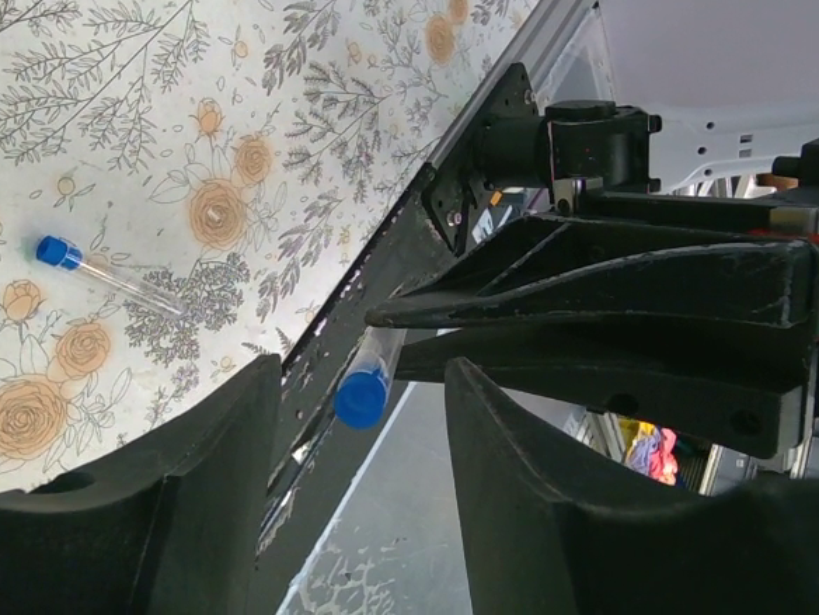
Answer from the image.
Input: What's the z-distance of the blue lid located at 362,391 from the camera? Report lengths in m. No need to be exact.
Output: 0.15 m.
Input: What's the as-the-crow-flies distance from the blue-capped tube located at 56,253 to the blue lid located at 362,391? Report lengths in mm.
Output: 196 mm.
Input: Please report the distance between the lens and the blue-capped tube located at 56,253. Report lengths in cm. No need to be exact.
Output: 28 cm.
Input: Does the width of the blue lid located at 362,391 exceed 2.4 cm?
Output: No.
